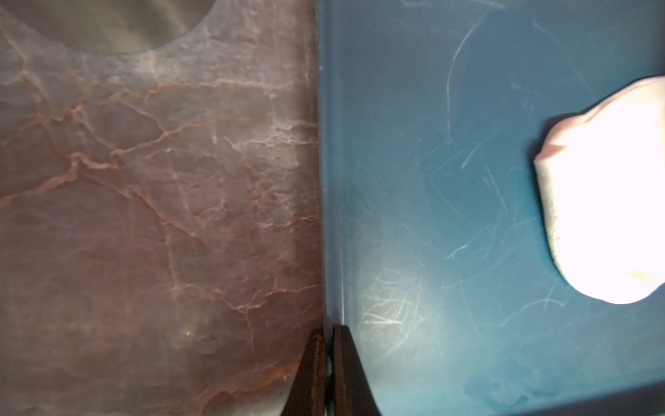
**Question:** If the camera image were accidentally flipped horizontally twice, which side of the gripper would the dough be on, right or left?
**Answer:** right

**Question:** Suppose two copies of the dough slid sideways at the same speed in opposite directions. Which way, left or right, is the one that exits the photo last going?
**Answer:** left

